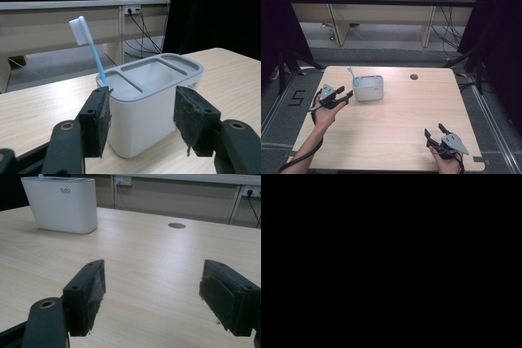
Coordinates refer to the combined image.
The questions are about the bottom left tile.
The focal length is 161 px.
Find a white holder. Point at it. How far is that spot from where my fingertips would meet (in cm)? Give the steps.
Where the fingertips would meet: at (151, 268), depth ≈ 11.2 cm
White holder: at (59, 204), depth ≈ 34.2 cm
Ahead = object depth - fingertip depth = 34.2 - 11.2 = 23.0 cm
Right of the fingertips ≈ -18.0 cm
Down from the fingertips ≈ -12.4 cm
Total distance = √(ahead² + right² + down²) = √(23.0² + (-18.0)² + (-12.4)²) = 31.7 cm
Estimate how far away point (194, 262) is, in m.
0.28
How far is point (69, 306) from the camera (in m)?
0.07
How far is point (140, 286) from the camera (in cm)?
22.5
